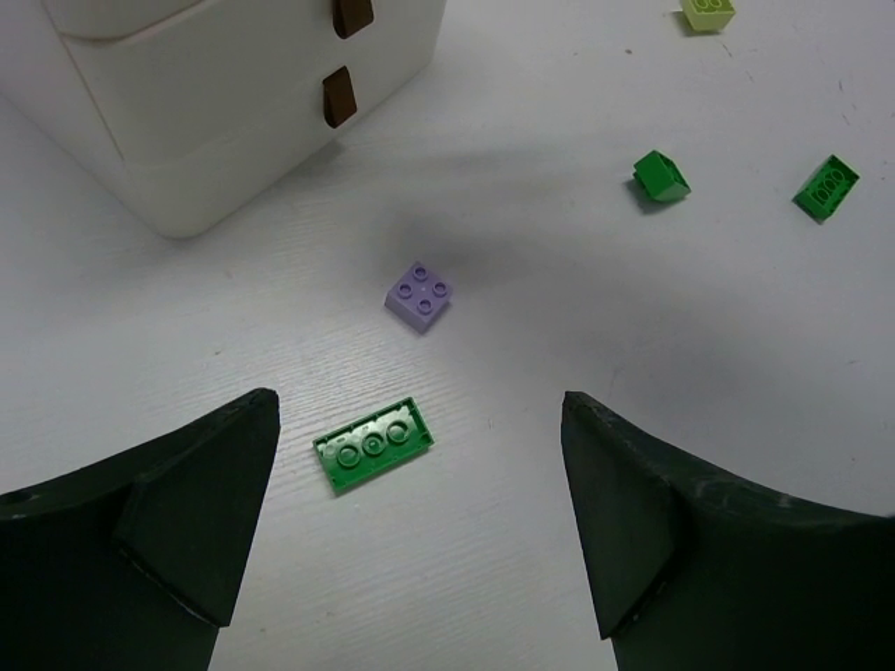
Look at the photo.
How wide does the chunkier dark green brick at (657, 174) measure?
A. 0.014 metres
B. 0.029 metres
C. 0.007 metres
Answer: B
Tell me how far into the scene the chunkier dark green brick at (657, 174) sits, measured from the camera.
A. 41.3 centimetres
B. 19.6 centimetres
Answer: A
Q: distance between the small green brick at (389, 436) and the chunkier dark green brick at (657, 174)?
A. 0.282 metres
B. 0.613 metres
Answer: A
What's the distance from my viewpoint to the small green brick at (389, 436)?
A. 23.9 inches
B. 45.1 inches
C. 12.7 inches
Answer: C
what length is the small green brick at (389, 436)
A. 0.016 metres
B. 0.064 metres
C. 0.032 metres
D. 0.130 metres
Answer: B
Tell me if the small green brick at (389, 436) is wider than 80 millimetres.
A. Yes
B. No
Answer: B
